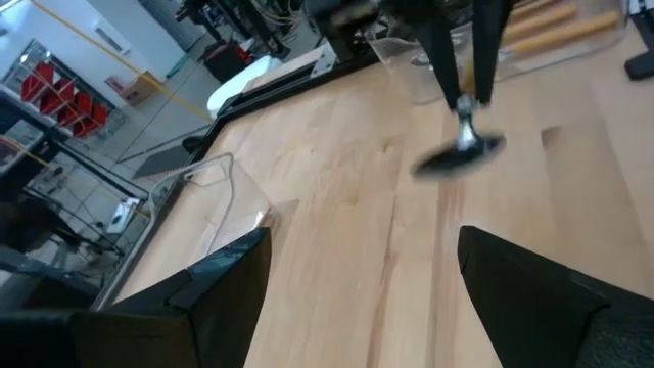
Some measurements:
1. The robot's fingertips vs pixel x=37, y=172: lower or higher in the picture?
The robot's fingertips are lower in the picture.
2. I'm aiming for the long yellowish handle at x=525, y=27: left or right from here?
Looks like right.
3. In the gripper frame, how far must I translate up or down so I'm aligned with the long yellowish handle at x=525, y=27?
Go 10.4 cm up.
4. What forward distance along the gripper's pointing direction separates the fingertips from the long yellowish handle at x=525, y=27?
Approx. 34.8 cm.
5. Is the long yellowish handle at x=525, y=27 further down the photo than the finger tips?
No.
